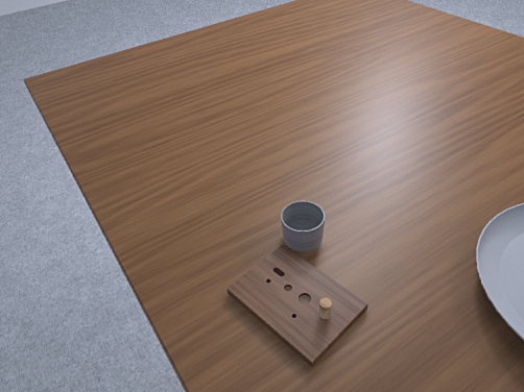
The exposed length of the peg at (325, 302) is 0.019 m.
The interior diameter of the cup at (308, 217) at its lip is 0.046 m.
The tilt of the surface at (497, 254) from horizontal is 18°.
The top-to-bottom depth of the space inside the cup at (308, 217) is 0.029 m.
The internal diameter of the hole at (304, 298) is 0.013 m.
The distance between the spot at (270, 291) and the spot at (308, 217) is 0.112 m.
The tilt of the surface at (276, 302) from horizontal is 0°.
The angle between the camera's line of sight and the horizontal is 42°.
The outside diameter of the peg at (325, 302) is 0.011 m.
